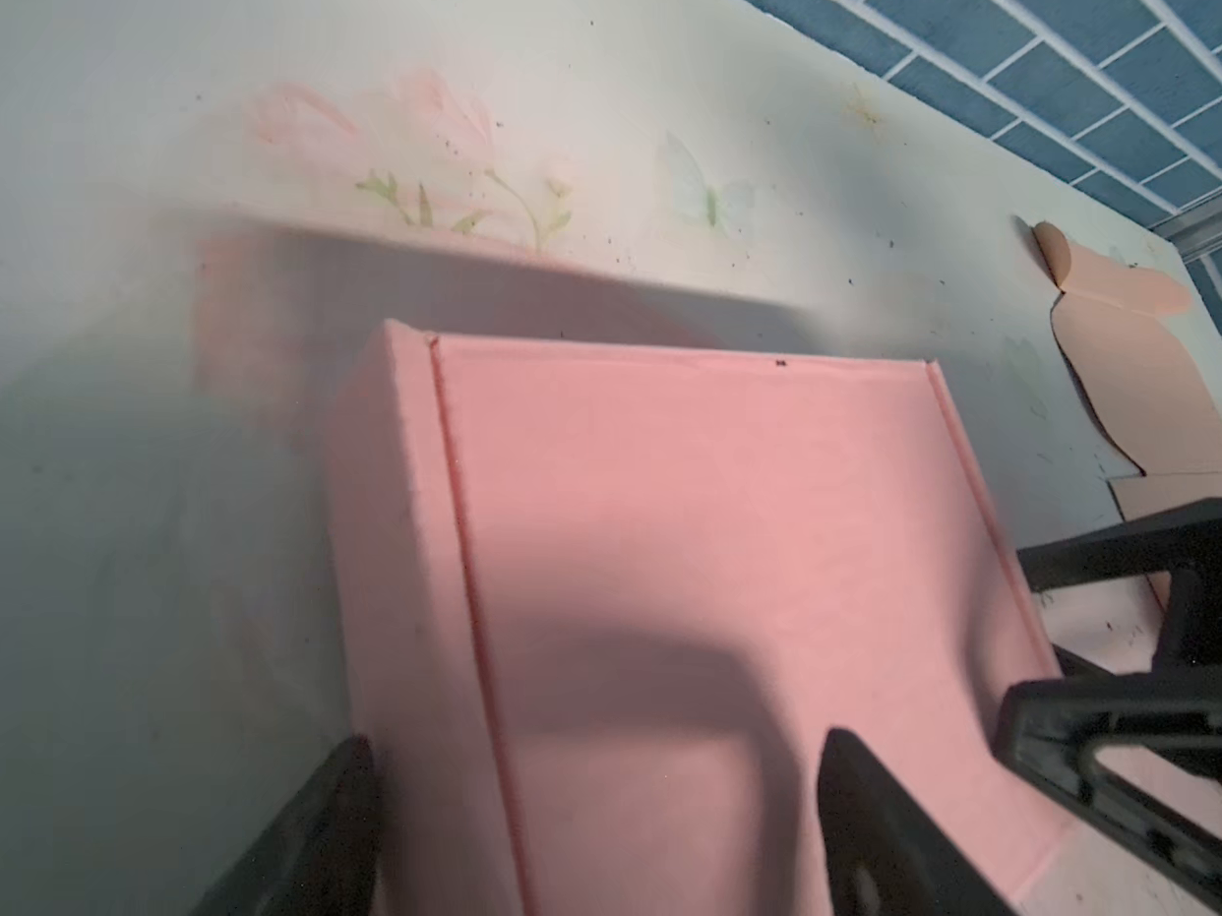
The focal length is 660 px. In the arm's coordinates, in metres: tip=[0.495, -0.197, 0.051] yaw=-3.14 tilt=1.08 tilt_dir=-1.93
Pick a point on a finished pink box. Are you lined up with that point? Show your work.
Finished pink box: at (675, 561)
Where the gripper would land if it went straight down: (588, 765)
Error right in the picture: about 0.010 m
Error up in the picture: about 0.026 m
Picture right, in the arm's axes = (cos(yaw), sin(yaw)) = (cos(-3.14), sin(-3.14)) = (-1.000, -0.002)
Picture up, in the arm's axes = (-sin(yaw), cos(yaw)) = (0.002, -1.000)
Move = error right * picture right + error up * picture up = 0.010 * (-1.000, -0.002) + 0.026 * (0.002, -1.000) = (-0.010, -0.026) m
Target = tip + move = (0.495, -0.197) + (-0.010, -0.026) = (0.485, -0.223) m
Length of the move = sqrt((-0.010)^2 + (-0.026)^2) = 0.028 m
Lined up (within 0.02 m)? 0.028 >= 0.02, so no
